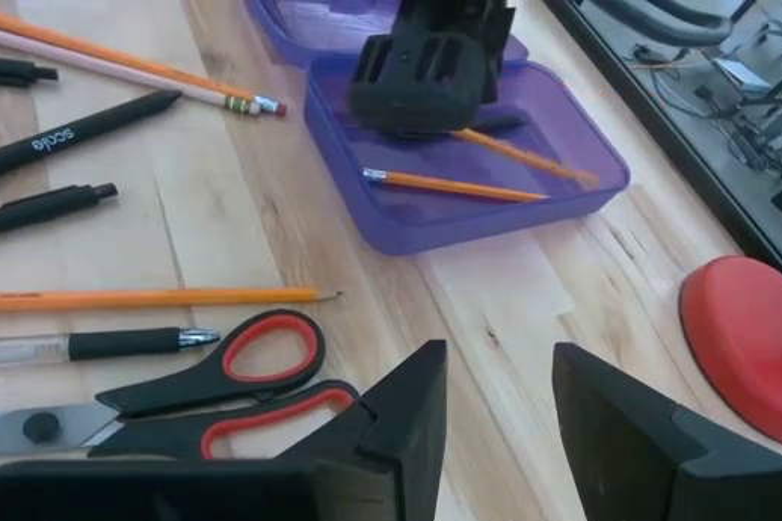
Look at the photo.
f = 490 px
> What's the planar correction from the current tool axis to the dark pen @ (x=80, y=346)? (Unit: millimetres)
The in-plane displacement from the gripper axis to the dark pen @ (x=80, y=346) amounts to 162 millimetres to the left and 39 millimetres down.
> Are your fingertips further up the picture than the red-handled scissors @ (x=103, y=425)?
Yes.
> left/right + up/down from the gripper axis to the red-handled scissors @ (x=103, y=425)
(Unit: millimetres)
It's 146 millimetres to the left and 62 millimetres down.
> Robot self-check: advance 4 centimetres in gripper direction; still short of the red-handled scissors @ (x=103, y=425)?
Yes.
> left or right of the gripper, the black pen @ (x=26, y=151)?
Pretty sure it's left.
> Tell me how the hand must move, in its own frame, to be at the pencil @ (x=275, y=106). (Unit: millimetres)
In the gripper's own frame, the offset from the fingertips to the pencil @ (x=275, y=106) is 127 millimetres to the left, 47 millimetres up and 232 millimetres forward.
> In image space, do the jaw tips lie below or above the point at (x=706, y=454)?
The jaw tips appear above the point at (x=706, y=454) in the picture.
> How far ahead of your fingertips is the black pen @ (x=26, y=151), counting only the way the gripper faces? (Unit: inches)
Roughly 5.5 inches.
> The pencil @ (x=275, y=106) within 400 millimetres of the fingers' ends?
Yes.
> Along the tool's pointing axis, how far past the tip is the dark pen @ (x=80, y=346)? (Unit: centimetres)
I'd say 7.7 centimetres.
